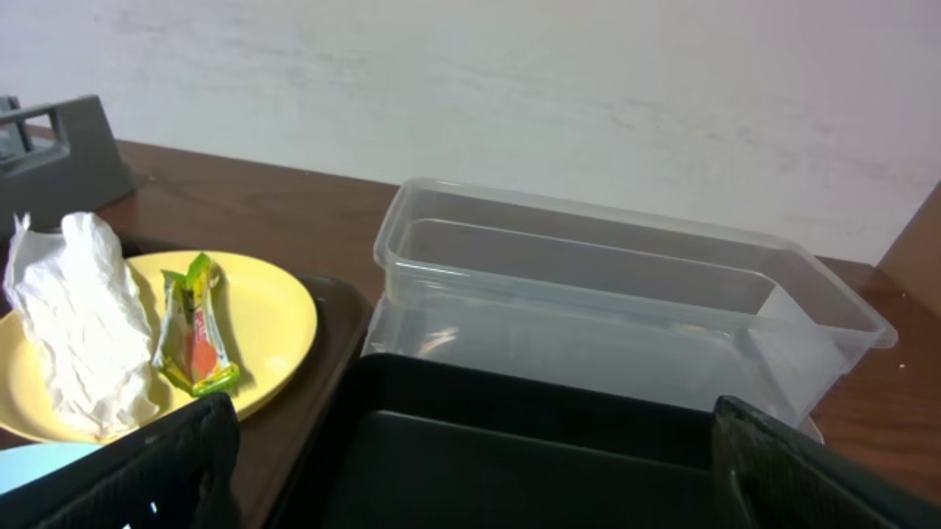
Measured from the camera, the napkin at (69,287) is 315 millimetres away.
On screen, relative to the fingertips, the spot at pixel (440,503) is lower.
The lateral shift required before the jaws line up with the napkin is 266 millimetres left.
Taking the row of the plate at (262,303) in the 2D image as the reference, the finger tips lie below it.
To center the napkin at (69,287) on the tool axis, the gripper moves 266 millimetres left and 75 millimetres down.
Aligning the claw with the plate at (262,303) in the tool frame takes 157 millimetres left and 108 millimetres down.
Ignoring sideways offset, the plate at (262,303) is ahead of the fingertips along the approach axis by 245 millimetres.
